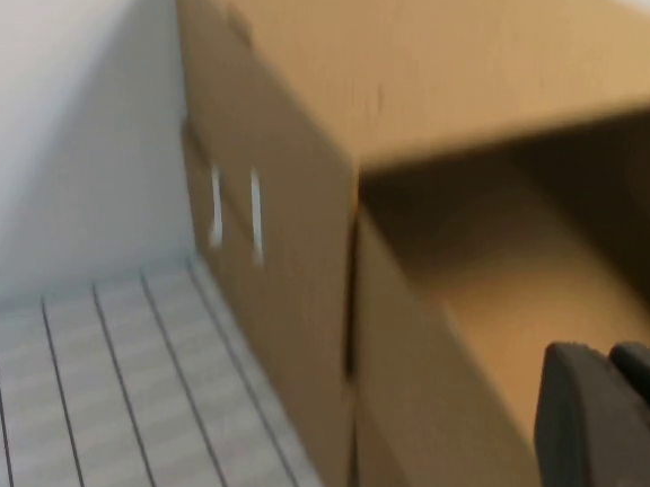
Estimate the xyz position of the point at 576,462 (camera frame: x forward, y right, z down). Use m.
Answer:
(0.075, 0.028, 0.024)

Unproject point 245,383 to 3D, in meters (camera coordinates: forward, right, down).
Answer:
(0.575, -0.067, 0.118)

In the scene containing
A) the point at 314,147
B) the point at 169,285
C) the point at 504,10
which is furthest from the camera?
the point at 169,285

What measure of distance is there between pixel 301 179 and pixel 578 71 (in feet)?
0.555

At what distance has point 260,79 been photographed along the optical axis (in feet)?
1.340

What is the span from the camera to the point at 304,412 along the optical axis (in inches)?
19.23

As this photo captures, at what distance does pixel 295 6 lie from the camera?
0.463 meters

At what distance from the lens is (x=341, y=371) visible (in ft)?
1.298

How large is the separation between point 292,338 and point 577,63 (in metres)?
0.249

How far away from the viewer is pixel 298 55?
402 mm

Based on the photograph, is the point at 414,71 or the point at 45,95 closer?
the point at 414,71

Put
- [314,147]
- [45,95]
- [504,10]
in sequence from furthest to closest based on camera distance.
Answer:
[45,95] > [504,10] > [314,147]

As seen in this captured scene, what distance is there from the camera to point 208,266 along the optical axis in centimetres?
68.4

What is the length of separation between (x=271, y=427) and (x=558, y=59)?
1.116ft

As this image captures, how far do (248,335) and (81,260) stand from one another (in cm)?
18.4

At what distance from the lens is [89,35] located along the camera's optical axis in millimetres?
543

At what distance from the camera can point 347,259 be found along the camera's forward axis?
0.350m

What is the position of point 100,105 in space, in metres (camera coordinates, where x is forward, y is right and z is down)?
(0.578, -0.187, -0.116)

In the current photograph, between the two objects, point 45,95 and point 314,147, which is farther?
point 45,95

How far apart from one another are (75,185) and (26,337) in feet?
0.471

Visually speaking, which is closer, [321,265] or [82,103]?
[321,265]

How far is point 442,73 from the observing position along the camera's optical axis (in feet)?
1.263

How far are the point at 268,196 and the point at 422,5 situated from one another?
0.556 feet
